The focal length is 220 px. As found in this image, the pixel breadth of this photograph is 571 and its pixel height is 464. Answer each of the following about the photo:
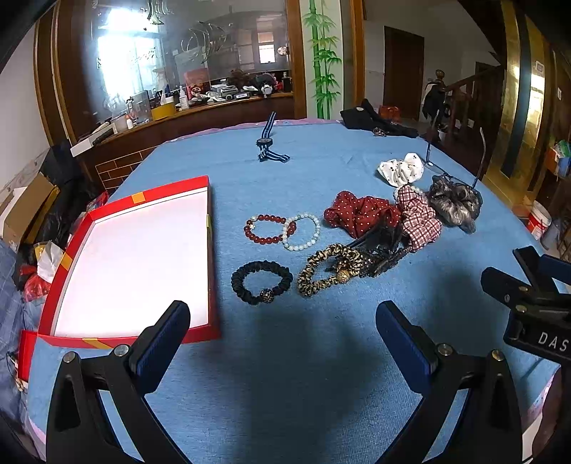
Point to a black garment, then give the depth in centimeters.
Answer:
[371, 121], 58.2 centimeters

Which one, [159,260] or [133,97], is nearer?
[159,260]

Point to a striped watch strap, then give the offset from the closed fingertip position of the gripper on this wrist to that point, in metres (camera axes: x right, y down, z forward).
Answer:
[269, 141], offset (-0.034, -0.276, 0.374)

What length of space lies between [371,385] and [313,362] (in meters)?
0.054

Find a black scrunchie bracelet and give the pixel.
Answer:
[261, 282]

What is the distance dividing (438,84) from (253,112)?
8.710ft

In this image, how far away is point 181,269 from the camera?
9.14 inches

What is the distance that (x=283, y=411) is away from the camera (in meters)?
0.130

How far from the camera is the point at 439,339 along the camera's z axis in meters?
0.152

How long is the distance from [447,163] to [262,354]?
590mm

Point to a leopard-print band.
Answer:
[328, 269]

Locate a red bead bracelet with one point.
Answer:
(266, 228)

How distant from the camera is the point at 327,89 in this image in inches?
33.09

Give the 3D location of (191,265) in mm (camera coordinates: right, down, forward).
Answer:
(-106, 30, 238)

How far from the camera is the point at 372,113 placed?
1.902 ft

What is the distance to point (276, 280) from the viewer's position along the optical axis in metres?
0.223

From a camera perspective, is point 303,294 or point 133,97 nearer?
point 303,294

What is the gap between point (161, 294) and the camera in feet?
0.677

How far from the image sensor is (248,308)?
0.200 m

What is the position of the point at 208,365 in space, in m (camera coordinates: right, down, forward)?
(-0.065, 0.110, 0.159)

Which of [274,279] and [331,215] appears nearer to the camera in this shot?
[274,279]

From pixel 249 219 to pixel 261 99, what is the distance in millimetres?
673

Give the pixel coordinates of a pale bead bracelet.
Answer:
(302, 231)
